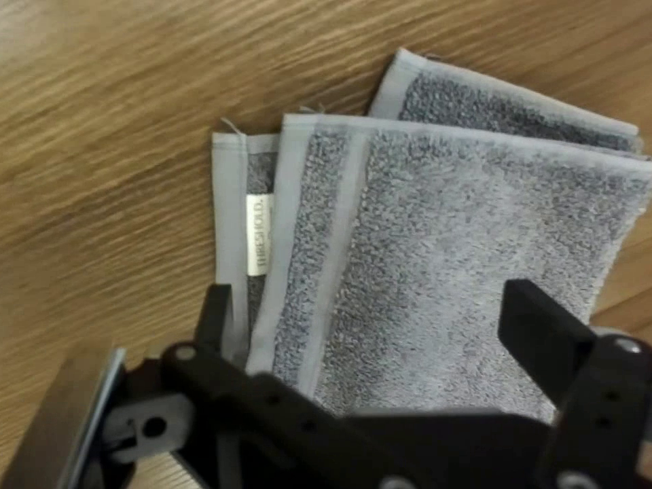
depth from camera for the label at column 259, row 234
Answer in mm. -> The depth is 248 mm.
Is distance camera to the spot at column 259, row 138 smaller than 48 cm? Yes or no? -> yes
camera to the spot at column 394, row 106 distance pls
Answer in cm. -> 24 cm.
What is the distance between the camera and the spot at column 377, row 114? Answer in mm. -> Estimated at 241 mm.
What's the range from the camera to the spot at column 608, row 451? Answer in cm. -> About 8 cm from the camera.
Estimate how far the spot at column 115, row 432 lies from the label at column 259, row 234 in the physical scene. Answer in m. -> Roughly 0.16 m in a straight line.
